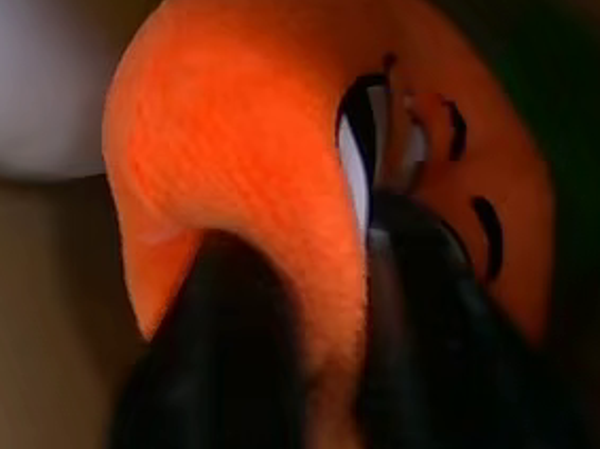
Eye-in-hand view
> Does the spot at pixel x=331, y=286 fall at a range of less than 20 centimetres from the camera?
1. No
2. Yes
2
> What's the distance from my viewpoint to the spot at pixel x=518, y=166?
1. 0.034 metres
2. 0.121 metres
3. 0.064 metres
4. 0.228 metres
2
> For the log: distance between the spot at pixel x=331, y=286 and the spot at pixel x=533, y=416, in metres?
0.019 metres
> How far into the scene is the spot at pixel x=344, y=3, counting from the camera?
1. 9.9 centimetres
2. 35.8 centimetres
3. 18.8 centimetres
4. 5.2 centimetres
1
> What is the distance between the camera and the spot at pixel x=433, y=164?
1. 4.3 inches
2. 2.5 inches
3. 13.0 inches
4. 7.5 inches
1
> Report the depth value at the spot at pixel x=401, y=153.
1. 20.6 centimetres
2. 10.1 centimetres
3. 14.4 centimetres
2
